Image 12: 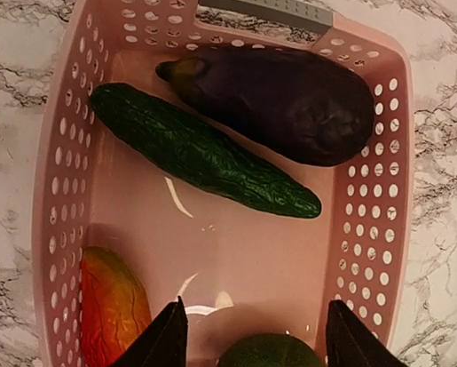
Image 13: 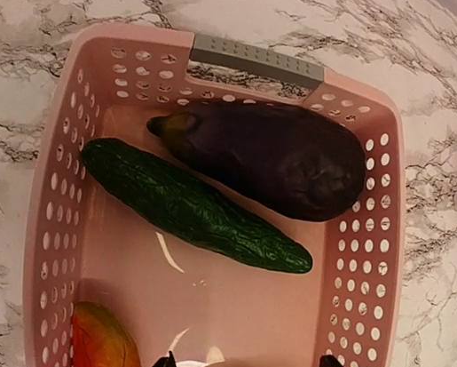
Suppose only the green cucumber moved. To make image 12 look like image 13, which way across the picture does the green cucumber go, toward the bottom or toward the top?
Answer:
toward the bottom
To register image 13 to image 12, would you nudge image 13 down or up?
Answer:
up
